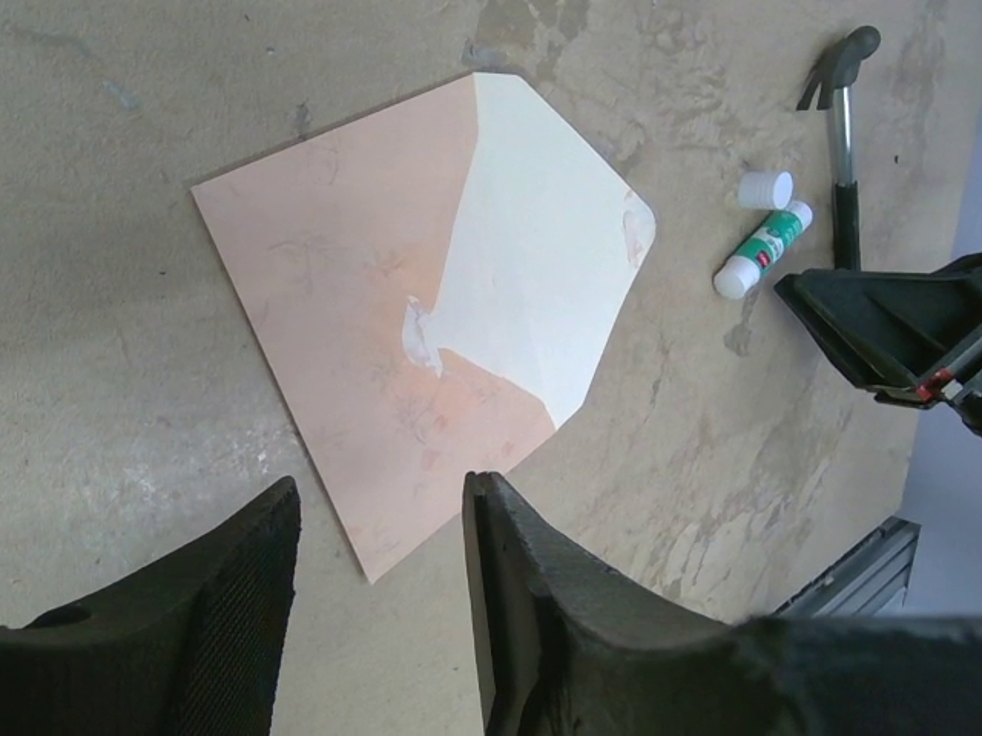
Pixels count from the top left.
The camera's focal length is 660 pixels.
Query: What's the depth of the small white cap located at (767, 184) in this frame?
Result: 349 mm
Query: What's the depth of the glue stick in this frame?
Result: 359 mm
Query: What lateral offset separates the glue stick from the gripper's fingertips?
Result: Right by 193 mm
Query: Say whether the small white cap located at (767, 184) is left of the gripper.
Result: No
